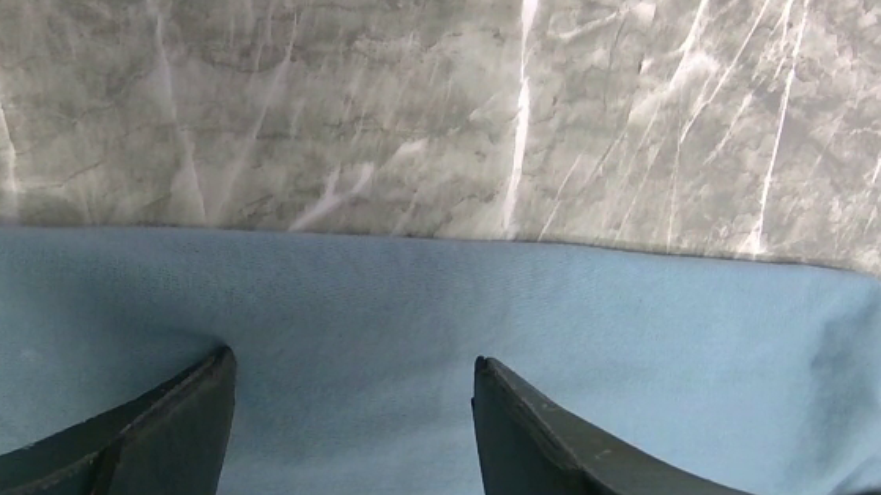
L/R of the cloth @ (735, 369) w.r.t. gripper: Right
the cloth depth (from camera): 0.24 m
